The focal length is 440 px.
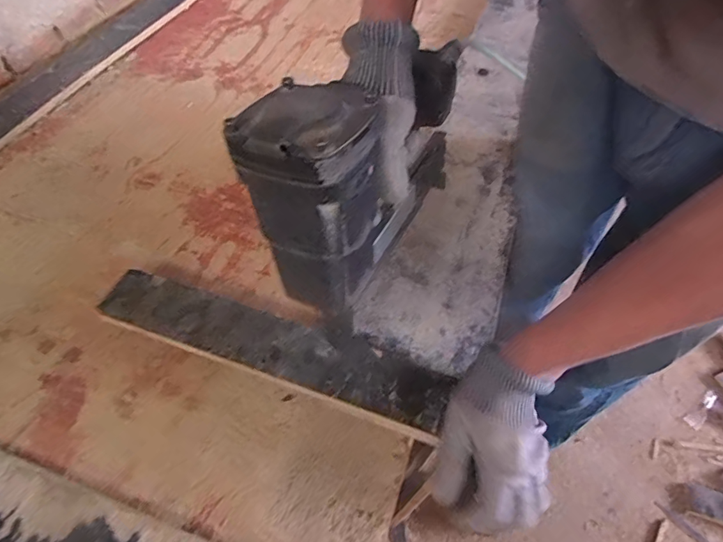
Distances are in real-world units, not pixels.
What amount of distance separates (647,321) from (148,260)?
19.99 inches

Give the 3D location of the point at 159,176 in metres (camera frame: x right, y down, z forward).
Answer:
(-0.283, -0.133, 0.612)

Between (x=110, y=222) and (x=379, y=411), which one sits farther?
(x=110, y=222)

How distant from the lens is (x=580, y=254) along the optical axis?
0.655 metres

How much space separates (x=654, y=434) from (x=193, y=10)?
1.401 m

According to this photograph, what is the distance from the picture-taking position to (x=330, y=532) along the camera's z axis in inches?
14.89

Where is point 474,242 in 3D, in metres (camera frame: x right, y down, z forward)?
(0.141, -0.035, 0.542)

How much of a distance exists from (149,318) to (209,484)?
0.171 metres

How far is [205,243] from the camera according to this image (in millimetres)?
547

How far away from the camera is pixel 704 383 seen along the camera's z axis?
3.510 feet

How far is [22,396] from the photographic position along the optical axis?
1.397ft

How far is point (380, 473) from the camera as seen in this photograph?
0.408m

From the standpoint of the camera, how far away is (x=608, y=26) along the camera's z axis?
0.358 metres

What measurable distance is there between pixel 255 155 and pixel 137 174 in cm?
46.7

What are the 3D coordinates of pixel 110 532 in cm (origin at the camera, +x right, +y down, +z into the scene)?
(-20.3, 21.2, 35.4)

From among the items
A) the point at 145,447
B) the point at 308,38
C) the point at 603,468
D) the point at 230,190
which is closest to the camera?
the point at 145,447

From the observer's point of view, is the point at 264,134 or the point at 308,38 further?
the point at 308,38

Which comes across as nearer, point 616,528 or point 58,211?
point 58,211

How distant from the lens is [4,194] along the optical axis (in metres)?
0.586

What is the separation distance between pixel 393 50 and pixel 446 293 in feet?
0.901

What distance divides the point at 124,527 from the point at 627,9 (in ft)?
1.889

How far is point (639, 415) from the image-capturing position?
1047 mm

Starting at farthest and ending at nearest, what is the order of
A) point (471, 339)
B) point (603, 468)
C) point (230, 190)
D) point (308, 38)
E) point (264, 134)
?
point (603, 468)
point (308, 38)
point (230, 190)
point (471, 339)
point (264, 134)
